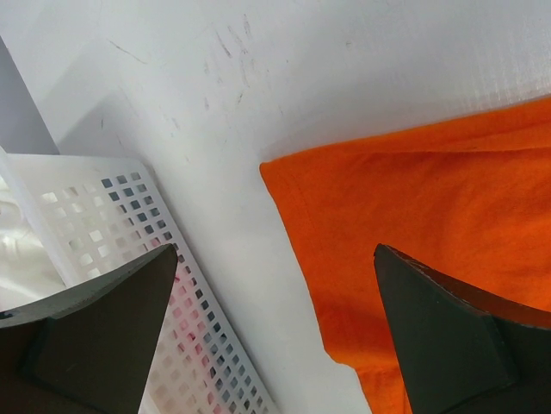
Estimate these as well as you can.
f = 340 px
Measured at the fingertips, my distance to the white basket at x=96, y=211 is 13.8 centimeters.
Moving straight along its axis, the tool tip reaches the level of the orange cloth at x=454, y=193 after 2.5 centimeters.
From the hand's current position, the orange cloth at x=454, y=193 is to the right.
